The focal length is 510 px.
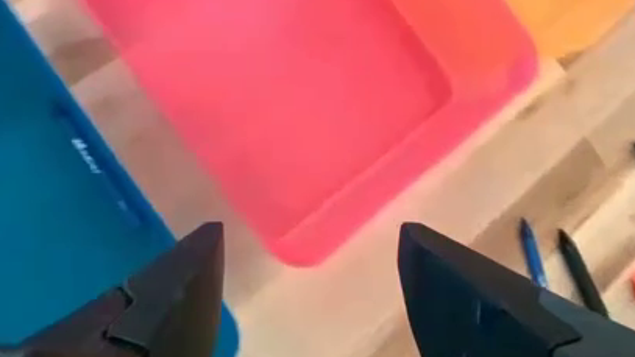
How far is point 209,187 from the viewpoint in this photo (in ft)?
0.960

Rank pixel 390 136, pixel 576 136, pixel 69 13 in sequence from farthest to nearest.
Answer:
pixel 576 136 > pixel 390 136 > pixel 69 13

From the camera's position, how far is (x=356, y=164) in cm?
32.0

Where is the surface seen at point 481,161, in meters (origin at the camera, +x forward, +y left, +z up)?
(0.346, -0.108, 0.012)

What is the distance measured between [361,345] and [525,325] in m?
0.254

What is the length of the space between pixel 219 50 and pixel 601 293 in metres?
0.303

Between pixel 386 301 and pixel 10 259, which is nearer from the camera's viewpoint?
pixel 10 259

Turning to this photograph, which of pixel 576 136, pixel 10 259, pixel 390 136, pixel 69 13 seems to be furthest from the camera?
pixel 576 136

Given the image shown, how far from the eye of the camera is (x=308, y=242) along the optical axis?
0.293m

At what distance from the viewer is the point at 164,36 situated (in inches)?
11.52

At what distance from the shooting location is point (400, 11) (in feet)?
1.114

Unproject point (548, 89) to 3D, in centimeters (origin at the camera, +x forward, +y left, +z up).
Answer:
(36.9, -16.2, 6.3)

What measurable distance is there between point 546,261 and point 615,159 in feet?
0.312

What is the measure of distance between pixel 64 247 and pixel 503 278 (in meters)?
0.249

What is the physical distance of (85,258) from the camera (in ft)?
0.878

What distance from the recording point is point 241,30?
307 mm

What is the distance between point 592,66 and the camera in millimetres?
382

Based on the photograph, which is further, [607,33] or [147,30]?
[607,33]

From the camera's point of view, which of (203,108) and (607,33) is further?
(607,33)

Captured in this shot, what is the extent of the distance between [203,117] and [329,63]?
0.088 meters

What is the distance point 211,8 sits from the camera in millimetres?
302

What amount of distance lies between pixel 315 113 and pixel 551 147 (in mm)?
171

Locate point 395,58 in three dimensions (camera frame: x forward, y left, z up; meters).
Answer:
(0.336, -0.051, 0.079)
